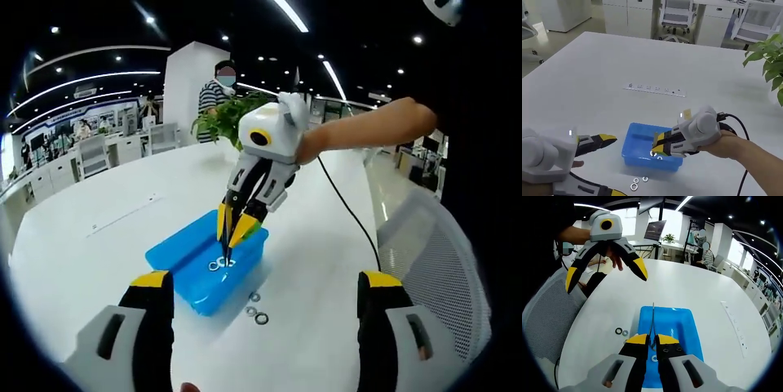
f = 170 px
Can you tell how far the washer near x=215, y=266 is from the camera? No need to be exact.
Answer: 0.26 m
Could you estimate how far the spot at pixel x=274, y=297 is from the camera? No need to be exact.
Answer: 0.22 m
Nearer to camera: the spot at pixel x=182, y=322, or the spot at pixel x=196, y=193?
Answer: the spot at pixel x=182, y=322
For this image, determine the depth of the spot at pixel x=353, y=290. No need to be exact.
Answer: 0.23 m
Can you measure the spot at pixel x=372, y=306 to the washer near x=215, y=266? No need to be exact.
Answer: 0.25 m
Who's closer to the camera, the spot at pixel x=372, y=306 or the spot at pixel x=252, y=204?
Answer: the spot at pixel x=372, y=306
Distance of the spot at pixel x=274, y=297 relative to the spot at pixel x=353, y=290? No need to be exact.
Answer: 0.13 m
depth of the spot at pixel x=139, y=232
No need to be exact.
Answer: 0.30 m
